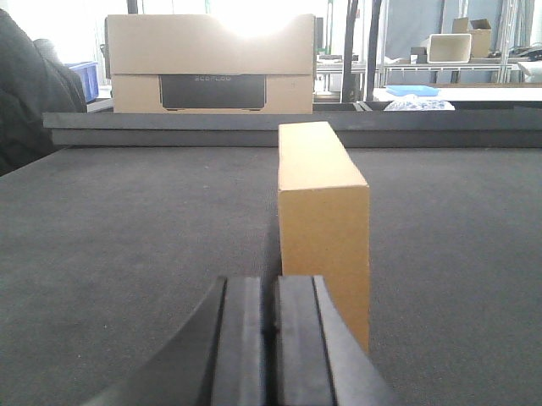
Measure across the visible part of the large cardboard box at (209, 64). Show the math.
True span ≈ 48.2 cm
Opposite edges: (109, 64), (313, 64)
Span in the image = 313 - 109 = 204 px
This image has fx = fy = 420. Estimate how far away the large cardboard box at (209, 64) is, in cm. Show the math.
Depth = focal length × true span / span in the image = 420 × 48.2 / 204 = 99.2 cm
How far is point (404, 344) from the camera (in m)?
0.34
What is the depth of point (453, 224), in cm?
56.6
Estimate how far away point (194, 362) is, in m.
0.08
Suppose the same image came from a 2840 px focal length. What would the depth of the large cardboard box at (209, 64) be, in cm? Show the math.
Depth = focal length × true span / span in the image = 2840 × 48.2 / 204 = 671.0 cm
